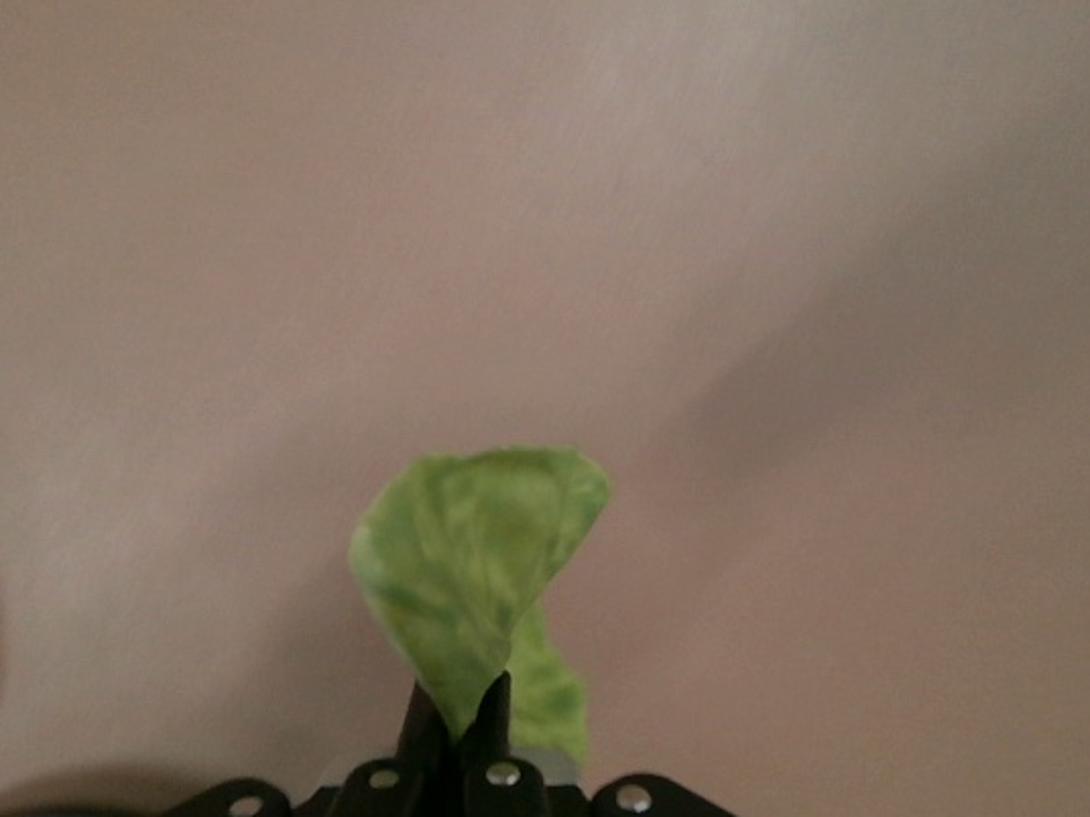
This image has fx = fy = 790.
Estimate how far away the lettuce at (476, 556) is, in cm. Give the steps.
True span: about 5.8 cm
Edges: (460, 733), (486, 452)
Apparent span = sqrt((486 - 460)^2 + (733 - 452)^2) = 282 px
Distance = focal length * true span / apparent span = 790 * 5.8 / 282 = 16.2 cm
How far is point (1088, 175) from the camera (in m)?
0.269
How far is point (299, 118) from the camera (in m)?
0.266
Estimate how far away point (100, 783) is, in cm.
30.3
